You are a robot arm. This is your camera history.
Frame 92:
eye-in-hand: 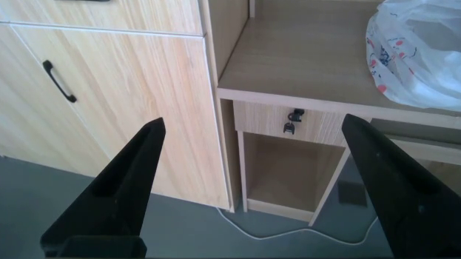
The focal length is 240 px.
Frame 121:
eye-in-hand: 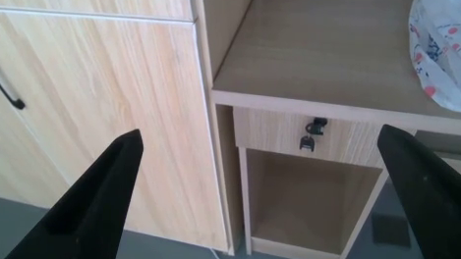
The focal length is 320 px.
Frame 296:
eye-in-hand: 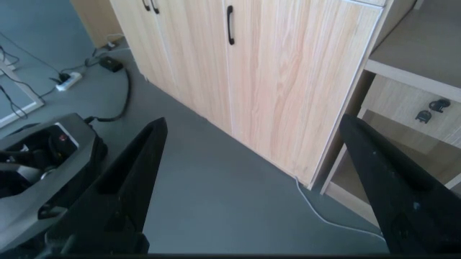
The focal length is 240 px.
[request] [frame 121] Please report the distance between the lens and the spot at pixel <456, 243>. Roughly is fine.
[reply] 3 inches
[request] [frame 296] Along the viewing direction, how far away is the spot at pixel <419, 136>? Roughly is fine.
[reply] 31 inches
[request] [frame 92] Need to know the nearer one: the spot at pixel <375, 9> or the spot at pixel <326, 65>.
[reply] the spot at pixel <326, 65>
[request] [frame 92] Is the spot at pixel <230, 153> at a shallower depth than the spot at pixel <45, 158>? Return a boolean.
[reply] true
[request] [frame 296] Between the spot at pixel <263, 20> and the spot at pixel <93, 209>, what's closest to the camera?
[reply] the spot at pixel <93, 209>
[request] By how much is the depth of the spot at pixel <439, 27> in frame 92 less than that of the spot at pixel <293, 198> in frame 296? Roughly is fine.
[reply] 21 inches
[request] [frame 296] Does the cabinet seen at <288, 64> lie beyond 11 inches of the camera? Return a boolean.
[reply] true
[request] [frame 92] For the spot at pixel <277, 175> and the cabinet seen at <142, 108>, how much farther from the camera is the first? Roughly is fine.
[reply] 15 inches
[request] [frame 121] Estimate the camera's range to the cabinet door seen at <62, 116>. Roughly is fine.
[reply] 25 inches
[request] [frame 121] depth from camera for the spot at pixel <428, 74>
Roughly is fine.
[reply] 18 inches
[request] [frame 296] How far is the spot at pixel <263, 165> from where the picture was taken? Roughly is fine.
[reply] 44 inches
